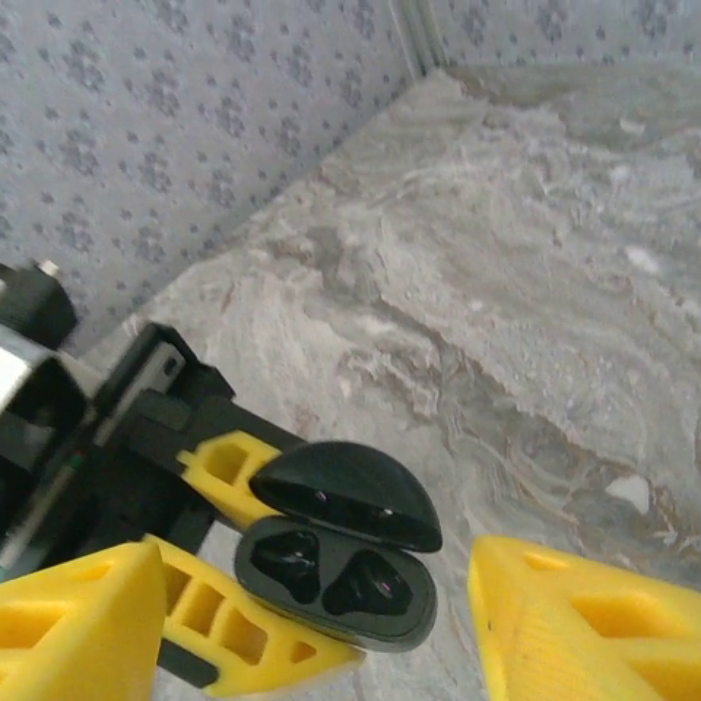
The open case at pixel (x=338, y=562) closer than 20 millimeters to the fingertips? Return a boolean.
False

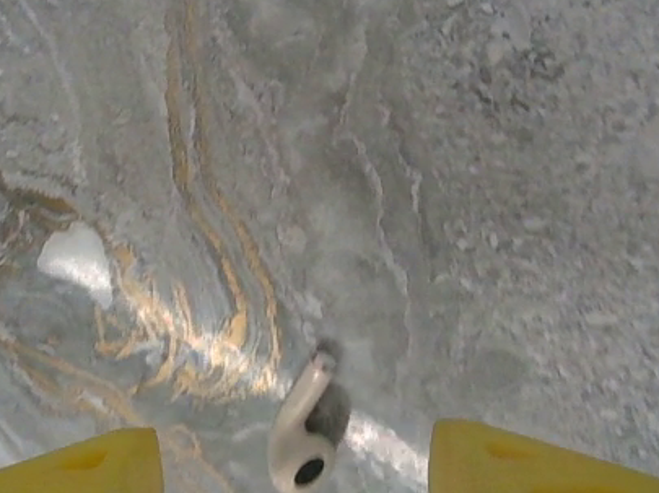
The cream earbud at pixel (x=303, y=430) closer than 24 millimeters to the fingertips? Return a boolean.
False

